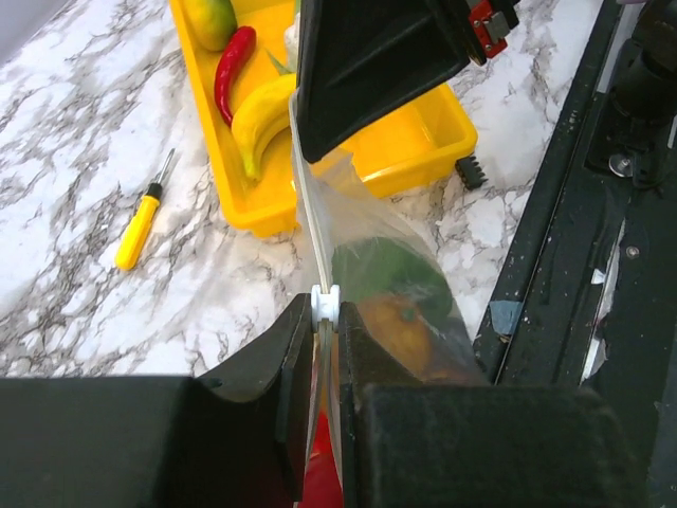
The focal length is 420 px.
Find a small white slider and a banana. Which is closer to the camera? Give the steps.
Small white slider: at (325, 303), depth ~ 13.7 cm
Banana: at (259, 122), depth ~ 41.8 cm
Compare the depths: 13.7 < 41.8
Closer to the camera: small white slider
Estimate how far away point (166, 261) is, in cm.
42.7
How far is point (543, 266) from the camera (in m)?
0.399
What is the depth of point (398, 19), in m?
0.154
